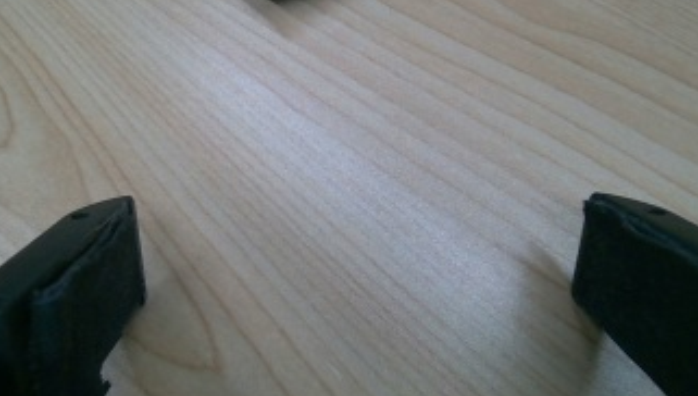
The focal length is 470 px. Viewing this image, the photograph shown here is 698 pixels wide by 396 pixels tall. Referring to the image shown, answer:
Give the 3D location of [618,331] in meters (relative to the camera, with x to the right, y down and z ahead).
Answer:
(0.044, 0.022, 0.082)

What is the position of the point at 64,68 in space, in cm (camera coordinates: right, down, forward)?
(-7.6, -3.5, 11.9)

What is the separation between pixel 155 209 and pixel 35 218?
0.03m

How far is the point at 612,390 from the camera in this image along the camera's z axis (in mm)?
96

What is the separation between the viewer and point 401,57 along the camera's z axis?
12.8cm

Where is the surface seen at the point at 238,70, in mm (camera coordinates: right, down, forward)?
(-30, -34, 123)

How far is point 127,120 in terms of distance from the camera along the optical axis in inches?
4.46

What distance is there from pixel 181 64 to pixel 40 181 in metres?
0.05

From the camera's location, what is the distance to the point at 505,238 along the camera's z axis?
4.25 inches

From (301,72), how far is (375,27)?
2.7 centimetres

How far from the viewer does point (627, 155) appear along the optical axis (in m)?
0.12

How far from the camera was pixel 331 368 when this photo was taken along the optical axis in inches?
3.67

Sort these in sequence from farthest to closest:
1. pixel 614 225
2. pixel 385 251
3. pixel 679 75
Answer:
1. pixel 679 75
2. pixel 385 251
3. pixel 614 225

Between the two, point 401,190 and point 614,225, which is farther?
point 401,190

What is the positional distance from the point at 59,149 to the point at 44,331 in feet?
0.23

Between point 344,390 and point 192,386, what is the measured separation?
0.096 feet

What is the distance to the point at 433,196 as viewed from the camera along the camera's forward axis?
11.1 cm

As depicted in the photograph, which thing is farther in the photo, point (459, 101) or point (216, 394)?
point (459, 101)

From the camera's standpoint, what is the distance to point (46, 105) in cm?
11.4

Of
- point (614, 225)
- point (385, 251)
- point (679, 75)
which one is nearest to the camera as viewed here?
point (614, 225)

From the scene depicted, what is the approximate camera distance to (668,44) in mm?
137

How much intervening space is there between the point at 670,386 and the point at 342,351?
5.3 cm
